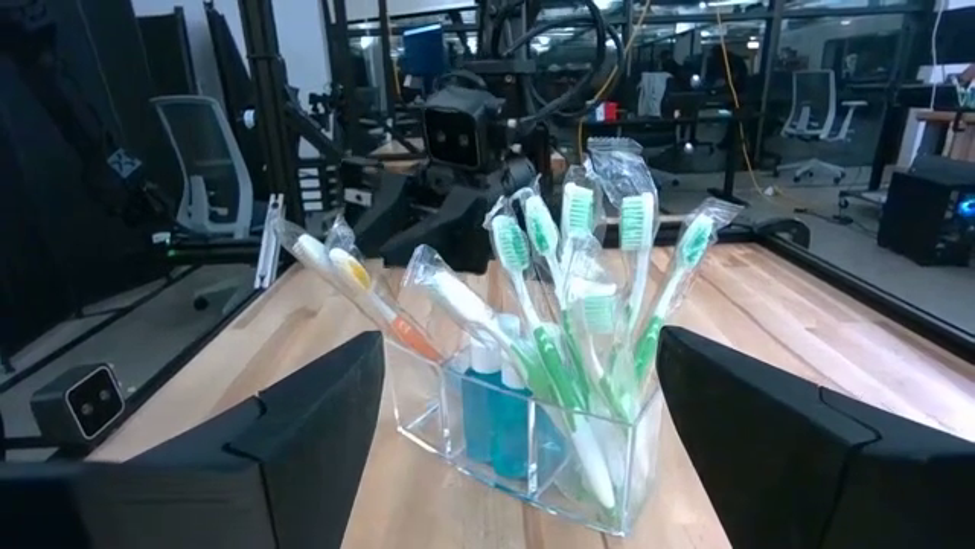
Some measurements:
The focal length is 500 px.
How far must the arm move sideways so the gripper is aligned with the toothbrush @ (637, 208) (centimetres)? A rough figure will do. Leave out the unit. Positive means right. +6
Along the direction of approach, how far does the toothbrush @ (637, 208) lie ahead of the tips (centimetres)? A rough figure will do. Leave out the unit. 14
